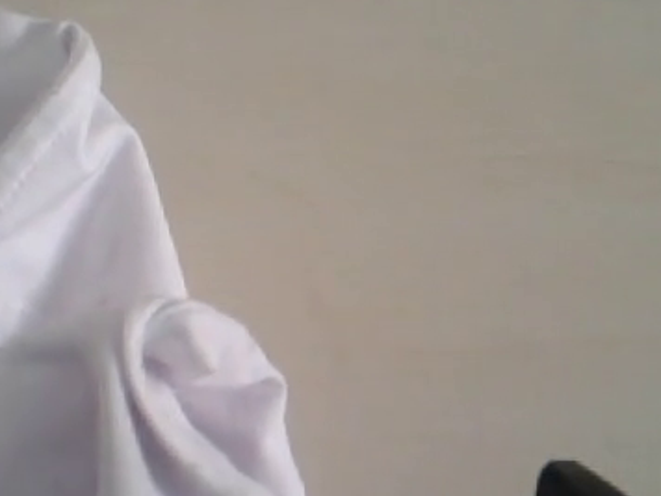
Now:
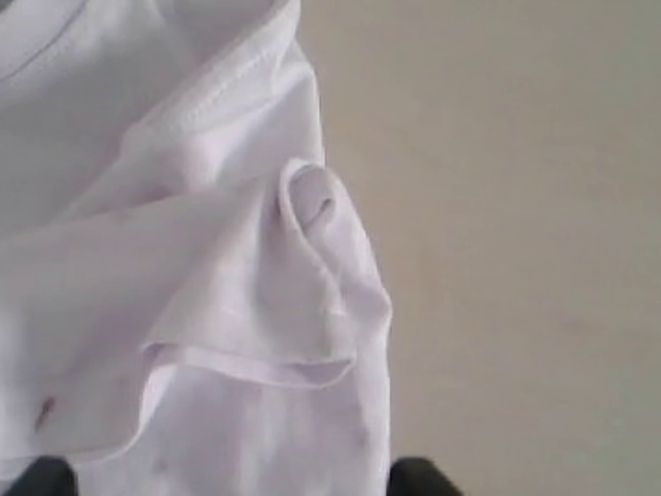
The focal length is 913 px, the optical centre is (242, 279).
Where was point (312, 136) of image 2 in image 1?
[149, 202]
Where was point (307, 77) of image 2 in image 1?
[128, 138]
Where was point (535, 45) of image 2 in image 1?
[382, 34]
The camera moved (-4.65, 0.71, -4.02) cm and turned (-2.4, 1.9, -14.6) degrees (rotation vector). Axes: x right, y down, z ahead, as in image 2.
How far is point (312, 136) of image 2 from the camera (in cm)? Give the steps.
Match in image 1: (149, 202)
Lens distortion: small
With the camera's turn undone = (149, 202) rotated by (2.4, -1.9, 14.6) degrees = (146, 138)
Parallax in x = 146 - 312 = -166 px
Pixels from centre = 146 - 242 = -96 px
Depth = (focal length * move right - pixels from centre * move ahead) / parallax = (913 * (-4.65) - (-96) * (-4.02)) / (-166) = (-4245.45 - 385.92) / (-166) = -4631.37 / (-166) = 27.9 cm
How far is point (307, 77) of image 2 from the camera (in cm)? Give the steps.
Match in image 1: (128, 138)
Lens distortion: small
With the camera's turn undone = (128, 138) rotated by (2.4, -1.9, 14.6) degrees = (141, 70)
Parallax in x = 141 - 307 = -166 px
Pixels from centre = 141 - 242 = -101 px
Depth = (focal length * move right - pixels from centre * move ahead) / parallax = (913 * (-4.65) - (-101) * (-4.02)) / (-166) = (-4245.45 - 406.02) / (-166) = -4651.47 / (-166) = 28.0 cm
